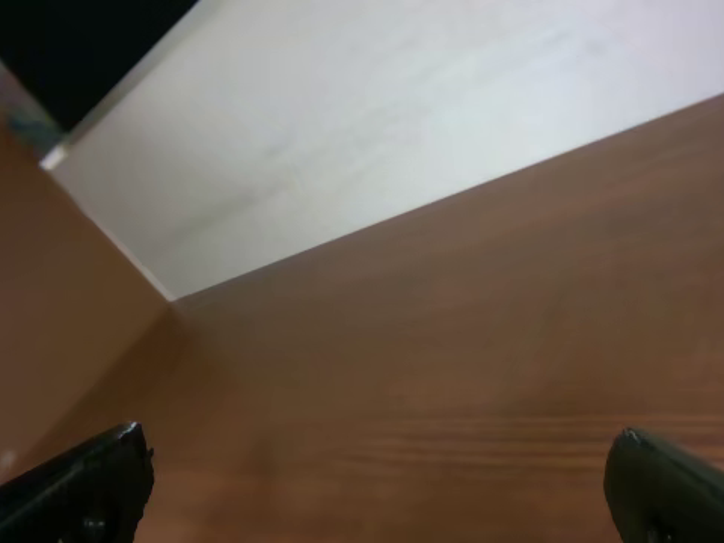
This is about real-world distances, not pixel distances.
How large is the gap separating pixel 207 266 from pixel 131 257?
21.2cm

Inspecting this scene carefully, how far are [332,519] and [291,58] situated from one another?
0.548m

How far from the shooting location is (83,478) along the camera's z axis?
0.075m

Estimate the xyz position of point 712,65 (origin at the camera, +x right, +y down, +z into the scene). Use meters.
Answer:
(0.349, -0.205, 0.470)

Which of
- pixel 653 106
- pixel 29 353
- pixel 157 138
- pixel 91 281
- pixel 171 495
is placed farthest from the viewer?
pixel 91 281

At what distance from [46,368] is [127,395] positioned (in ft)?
0.868

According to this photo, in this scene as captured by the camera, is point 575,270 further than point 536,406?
Yes

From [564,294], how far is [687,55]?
30.2cm

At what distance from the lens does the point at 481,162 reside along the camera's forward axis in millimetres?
629

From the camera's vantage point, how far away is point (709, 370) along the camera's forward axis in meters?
0.261

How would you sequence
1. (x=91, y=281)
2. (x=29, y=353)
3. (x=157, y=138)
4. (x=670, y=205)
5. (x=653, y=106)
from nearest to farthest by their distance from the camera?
(x=670, y=205)
(x=653, y=106)
(x=157, y=138)
(x=29, y=353)
(x=91, y=281)

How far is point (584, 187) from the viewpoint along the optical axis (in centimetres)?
49.0

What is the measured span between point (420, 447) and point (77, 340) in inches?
34.69

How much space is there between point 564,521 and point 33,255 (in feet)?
3.427

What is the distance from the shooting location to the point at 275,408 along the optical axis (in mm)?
496

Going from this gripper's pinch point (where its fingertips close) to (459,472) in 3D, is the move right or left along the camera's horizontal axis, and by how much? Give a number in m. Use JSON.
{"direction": "right", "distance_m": 0.058}

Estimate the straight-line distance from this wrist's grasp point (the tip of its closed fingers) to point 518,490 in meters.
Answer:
0.216

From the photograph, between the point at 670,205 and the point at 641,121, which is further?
the point at 641,121

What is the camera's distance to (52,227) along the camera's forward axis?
1.001 meters

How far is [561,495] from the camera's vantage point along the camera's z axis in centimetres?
25.6

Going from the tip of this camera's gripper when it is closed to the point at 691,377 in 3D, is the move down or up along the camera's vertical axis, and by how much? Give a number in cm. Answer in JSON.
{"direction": "down", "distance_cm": 2.5}

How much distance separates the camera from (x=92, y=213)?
1043 millimetres

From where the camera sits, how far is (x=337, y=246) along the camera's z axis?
2.556ft

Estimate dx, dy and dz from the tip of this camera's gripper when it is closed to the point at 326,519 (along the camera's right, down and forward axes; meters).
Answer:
(-0.027, 0.137, 0.243)

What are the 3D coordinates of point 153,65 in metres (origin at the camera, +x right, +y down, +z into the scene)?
(-0.312, -0.309, 0.739)

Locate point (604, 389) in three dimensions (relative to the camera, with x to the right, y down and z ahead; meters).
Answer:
(0.147, 0.072, 0.291)

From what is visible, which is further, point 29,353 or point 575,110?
point 29,353
